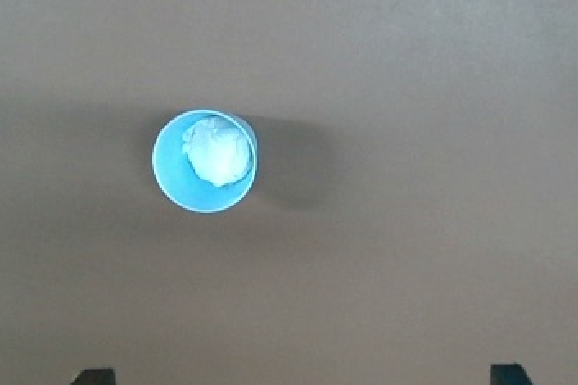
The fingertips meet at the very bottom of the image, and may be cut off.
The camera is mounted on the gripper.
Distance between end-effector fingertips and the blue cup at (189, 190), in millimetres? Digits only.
366
